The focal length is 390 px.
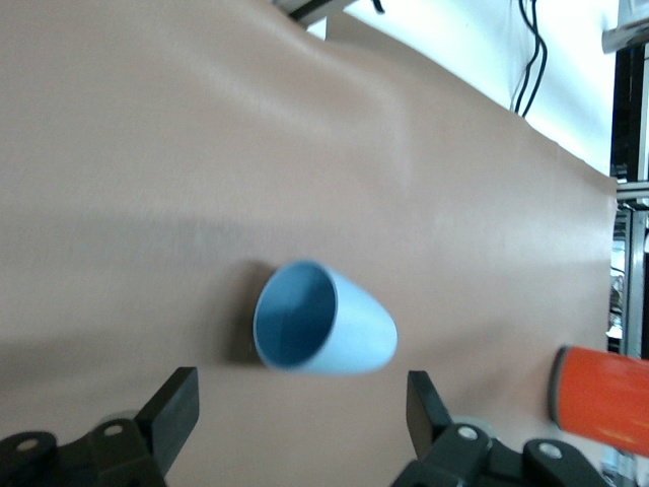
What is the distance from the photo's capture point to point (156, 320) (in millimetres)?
249

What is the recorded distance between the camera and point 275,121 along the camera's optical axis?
30.5 centimetres

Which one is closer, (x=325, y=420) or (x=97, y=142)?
(x=97, y=142)

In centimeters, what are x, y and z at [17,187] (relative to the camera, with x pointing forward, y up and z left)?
(19.8, 3.1, 15.8)

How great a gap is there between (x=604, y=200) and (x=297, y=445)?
1106 mm

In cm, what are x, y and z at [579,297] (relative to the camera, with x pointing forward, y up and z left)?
(92.3, -11.8, -59.6)

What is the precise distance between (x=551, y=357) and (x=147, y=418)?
86.6 cm

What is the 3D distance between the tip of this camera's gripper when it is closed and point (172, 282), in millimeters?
134

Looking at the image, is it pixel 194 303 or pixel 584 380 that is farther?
pixel 584 380

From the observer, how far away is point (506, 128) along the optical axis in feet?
1.964

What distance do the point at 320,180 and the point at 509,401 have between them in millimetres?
539

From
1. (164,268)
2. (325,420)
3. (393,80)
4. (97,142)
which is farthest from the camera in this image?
(393,80)

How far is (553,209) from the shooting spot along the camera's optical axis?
0.764 m

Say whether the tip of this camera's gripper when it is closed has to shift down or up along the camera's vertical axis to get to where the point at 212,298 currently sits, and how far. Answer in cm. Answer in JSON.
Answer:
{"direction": "up", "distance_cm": 2.7}

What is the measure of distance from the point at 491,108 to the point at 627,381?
1.876 feet

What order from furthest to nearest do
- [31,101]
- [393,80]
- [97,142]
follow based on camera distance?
[393,80]
[97,142]
[31,101]

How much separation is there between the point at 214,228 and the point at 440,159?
0.307m

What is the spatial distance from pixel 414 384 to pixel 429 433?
0.077 ft

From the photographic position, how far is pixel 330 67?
13.38 inches

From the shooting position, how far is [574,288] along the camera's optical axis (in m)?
0.893

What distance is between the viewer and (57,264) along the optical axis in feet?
0.692

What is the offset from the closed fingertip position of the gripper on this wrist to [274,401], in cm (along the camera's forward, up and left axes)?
(15.1, -6.1, 3.3)

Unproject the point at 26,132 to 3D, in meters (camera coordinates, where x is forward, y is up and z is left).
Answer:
(0.200, 0.059, 0.154)

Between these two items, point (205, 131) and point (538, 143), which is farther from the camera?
point (538, 143)

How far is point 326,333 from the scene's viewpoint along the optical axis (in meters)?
0.327

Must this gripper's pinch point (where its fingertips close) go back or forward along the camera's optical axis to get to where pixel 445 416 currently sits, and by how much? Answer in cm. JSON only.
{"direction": "back", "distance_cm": 4.5}

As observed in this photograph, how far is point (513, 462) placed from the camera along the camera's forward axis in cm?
10.2
